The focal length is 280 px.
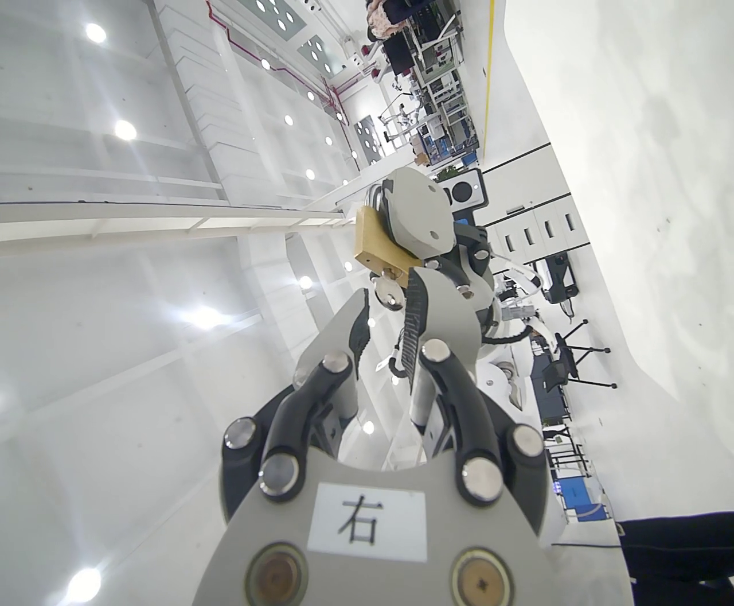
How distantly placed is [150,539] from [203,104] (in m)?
4.617

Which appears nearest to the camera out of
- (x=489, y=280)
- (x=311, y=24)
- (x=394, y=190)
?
(x=394, y=190)

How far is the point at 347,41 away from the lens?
496.0 cm

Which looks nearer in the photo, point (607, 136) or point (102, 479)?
point (607, 136)

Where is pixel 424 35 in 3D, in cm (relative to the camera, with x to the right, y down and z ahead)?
(71.7, -332.2, 347.7)

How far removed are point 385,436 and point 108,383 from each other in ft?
12.901

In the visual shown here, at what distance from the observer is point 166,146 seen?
2.948 meters

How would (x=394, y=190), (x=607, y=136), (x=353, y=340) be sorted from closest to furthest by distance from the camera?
1. (x=353, y=340)
2. (x=394, y=190)
3. (x=607, y=136)

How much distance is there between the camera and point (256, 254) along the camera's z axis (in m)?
3.561

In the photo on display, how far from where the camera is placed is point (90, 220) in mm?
2067

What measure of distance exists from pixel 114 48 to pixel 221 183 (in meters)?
1.729

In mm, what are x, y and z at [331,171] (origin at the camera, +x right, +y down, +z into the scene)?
(-771, -2337, 5534)

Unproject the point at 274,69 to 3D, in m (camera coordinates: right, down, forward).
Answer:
(-1.713, -3.927, 4.765)

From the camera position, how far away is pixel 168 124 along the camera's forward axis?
9.909 ft

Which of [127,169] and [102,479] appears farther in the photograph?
[127,169]

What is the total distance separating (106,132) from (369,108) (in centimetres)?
503.4

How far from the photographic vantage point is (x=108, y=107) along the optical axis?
2.494m

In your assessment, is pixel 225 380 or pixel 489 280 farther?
pixel 225 380

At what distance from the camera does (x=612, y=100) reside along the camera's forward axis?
8.68 inches

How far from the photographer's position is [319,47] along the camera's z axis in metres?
5.164

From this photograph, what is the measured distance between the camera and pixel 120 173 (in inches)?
99.08

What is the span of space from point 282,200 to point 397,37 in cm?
268.4

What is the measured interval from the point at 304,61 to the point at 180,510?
727.2 cm
